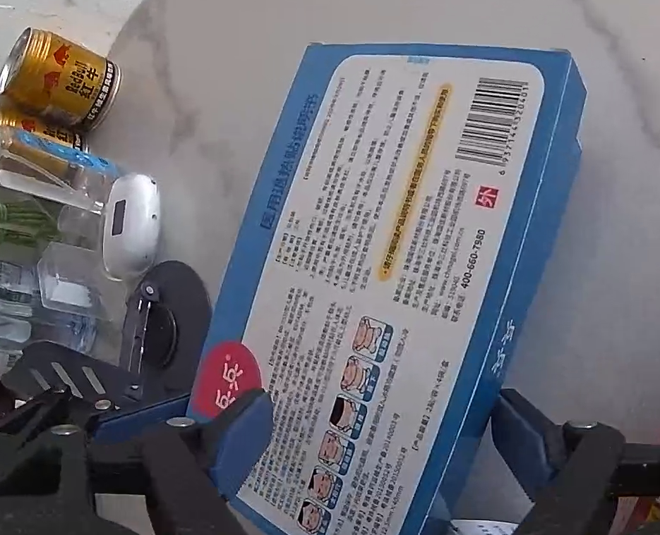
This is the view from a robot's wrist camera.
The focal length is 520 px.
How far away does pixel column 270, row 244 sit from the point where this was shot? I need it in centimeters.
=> 18
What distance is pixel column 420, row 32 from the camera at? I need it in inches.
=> 9
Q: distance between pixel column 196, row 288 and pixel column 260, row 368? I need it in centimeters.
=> 11
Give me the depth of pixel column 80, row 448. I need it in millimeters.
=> 79
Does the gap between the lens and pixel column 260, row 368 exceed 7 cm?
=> Yes
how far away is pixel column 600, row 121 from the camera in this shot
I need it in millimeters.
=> 168
